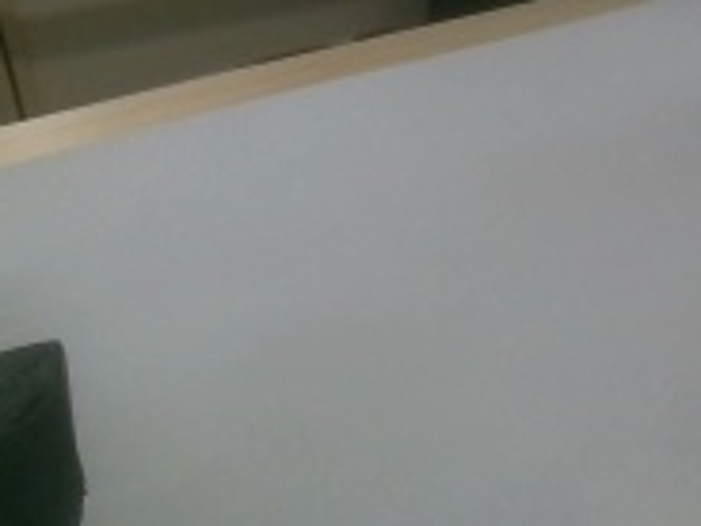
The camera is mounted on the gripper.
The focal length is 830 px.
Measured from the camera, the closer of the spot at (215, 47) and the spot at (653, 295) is the spot at (653, 295).
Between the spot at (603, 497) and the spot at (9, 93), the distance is 1469 millimetres.
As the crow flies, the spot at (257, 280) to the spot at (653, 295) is 150 millimetres.
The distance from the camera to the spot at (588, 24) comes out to 577 millimetres.
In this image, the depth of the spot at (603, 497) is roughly 226 millimetres.
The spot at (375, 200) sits 372 millimetres from the camera.
